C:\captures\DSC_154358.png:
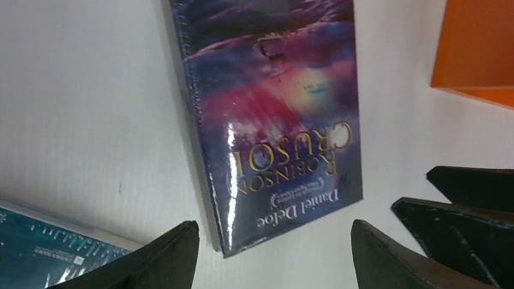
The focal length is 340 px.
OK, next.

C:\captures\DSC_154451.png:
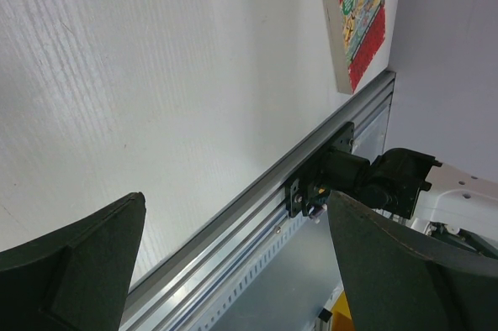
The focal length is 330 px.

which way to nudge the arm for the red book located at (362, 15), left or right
right
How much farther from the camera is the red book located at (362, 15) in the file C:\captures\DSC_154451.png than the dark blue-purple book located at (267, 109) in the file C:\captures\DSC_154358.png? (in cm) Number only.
18.4
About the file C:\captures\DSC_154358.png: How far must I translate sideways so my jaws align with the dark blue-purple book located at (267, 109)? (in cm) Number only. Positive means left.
+0.5
